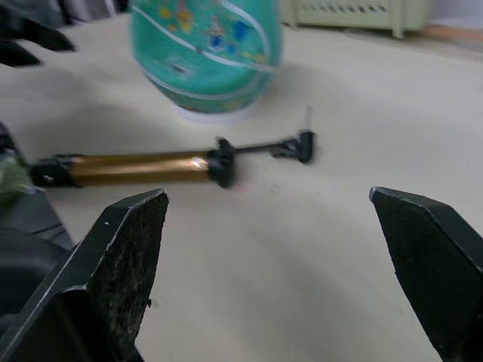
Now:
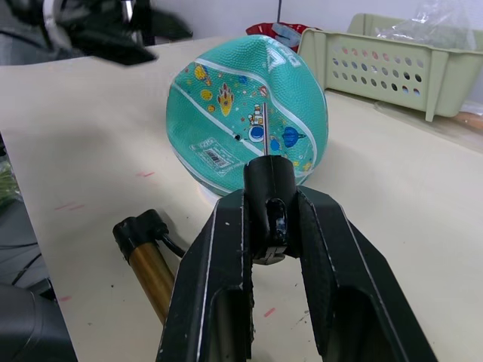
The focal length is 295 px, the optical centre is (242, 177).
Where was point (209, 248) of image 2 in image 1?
on the gripper
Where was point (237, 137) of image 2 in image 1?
[198, 50]
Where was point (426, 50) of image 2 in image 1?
out of view
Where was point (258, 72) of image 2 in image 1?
out of view
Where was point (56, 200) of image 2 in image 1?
[43, 135]
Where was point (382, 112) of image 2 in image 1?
[352, 38]
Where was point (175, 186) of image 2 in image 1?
[152, 113]
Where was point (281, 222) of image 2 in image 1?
moved
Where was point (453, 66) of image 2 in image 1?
out of view
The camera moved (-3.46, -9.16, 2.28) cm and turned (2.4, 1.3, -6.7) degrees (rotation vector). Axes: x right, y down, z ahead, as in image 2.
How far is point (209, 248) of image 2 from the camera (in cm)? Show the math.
Match in image 1: it moves with the camera, so can't triangulate
Estimated depth: about 6.8 cm
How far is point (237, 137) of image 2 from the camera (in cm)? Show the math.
Match in image 1: (198, 50)
Lens distortion: small
Without the rotation = (198, 50) rotated by (-2.4, -1.3, 6.7) degrees = (206, 59)
Disparity in y = 59 - 137 = -78 px
Pixels from centre = 59 - 177 = -118 px
Depth = (focal length * move down - pixels from centre * move ahead) / disparity = (295 * (-9.16) - (-118) * 2.28) / (-78) = (-2702.2 - (-269.04)) / (-78) = -2433.16 / (-78) = 31.2 cm
